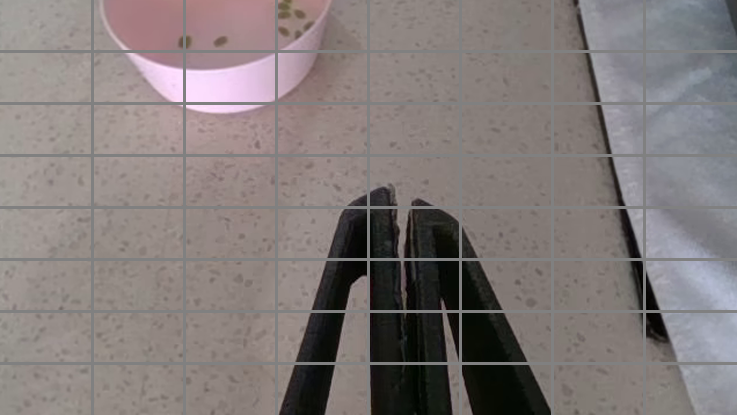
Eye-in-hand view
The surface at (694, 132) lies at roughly 372 mm from the camera.
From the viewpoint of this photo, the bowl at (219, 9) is 417 mm away.
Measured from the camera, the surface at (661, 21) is 412 mm away.
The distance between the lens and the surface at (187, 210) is 348 mm.
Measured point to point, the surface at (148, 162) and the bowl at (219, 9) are 105 mm apart.
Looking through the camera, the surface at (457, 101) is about 394 mm away.
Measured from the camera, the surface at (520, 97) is 397 mm away.
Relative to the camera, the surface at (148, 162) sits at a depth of 363 mm.
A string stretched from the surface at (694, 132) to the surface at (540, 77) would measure 80 mm.
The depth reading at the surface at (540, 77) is 405 mm.
